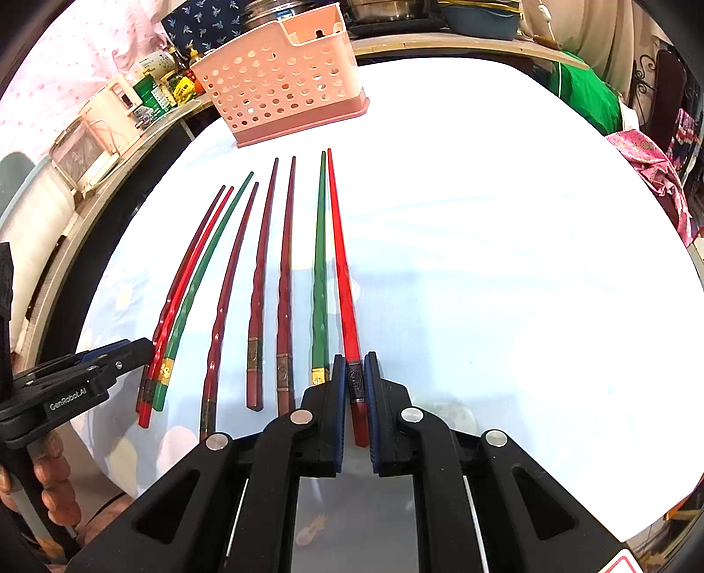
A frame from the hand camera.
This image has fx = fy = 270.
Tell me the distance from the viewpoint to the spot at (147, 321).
7.5in.

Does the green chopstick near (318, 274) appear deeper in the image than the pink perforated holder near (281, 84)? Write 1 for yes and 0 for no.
0

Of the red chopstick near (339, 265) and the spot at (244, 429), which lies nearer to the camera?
The spot at (244, 429).

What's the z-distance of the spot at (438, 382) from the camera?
4.5in.

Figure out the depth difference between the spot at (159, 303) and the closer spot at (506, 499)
6.1in.

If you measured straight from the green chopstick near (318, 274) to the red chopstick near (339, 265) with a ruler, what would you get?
0.5in.

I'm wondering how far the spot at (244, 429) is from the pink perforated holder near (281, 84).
12.7in.

